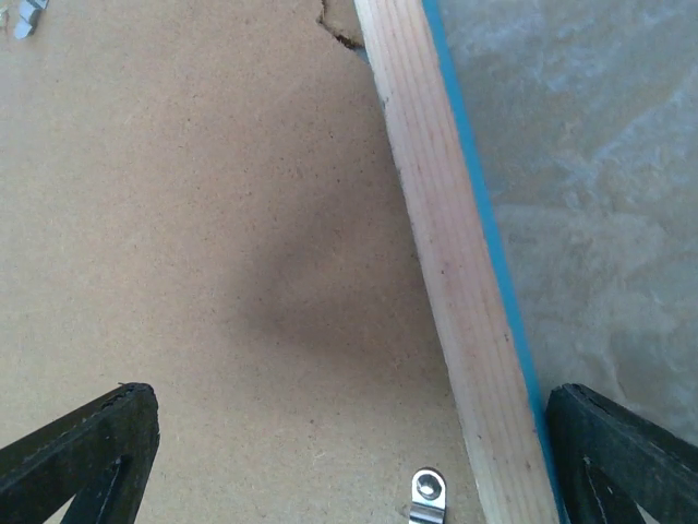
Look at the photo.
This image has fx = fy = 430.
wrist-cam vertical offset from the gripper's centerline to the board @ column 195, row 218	Up: 2.1 centimeters.
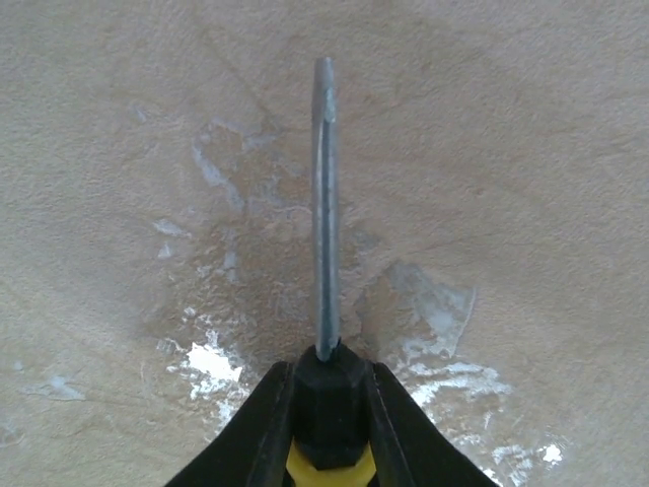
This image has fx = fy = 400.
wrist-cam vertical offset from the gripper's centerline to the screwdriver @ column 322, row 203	Up: 4.2 centimeters.
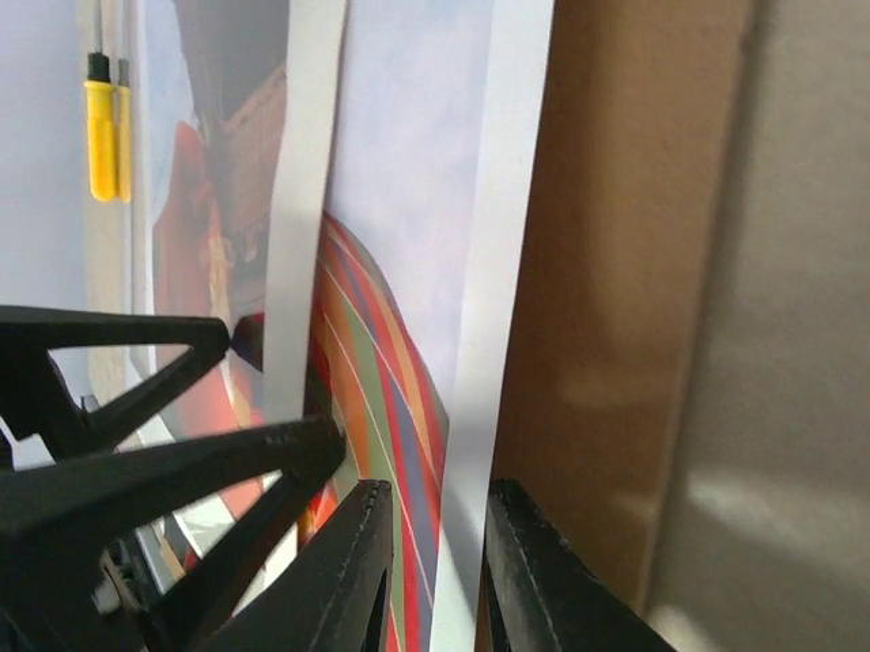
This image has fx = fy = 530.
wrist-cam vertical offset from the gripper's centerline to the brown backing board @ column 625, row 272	Up: 4.2 centimeters.
